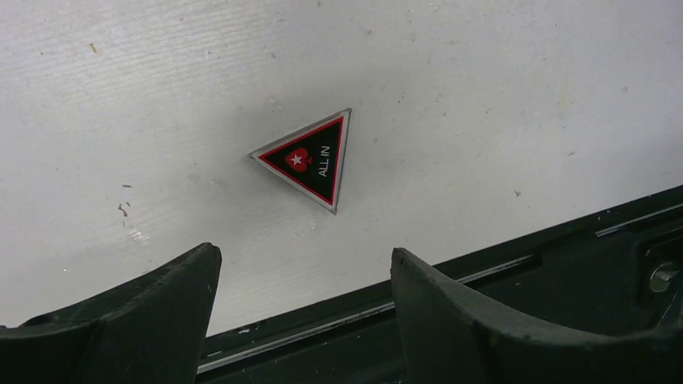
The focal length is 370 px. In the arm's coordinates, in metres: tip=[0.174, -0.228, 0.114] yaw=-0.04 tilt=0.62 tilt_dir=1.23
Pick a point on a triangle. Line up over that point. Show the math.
Triangle: at (304, 157)
Going straight down, the gripper lands at: (277, 191)
Offset right in the picture ≈ 0.017 m
Offset up in the picture ≈ 0.024 m
Picture right, in the arm's axes = (cos(yaw), sin(yaw)) = (cos(-0.04), sin(-0.04)) = (0.999, -0.040)
Picture up, in the arm's axes = (-sin(yaw), cos(yaw)) = (0.040, 0.999)
Move = offset right · picture right + offset up · picture up = 0.017 · (0.999, -0.040) + 0.024 · (0.040, 0.999) = (0.018, 0.023) m
Target = tip + move = (0.174, -0.228) + (0.018, 0.023) = (0.192, -0.205) m
Length of the move = √(0.018² + 0.023²) = 0.029 m
Lined up before moving (within 0.02 m)? 0.029 ≥ 0.02, so no
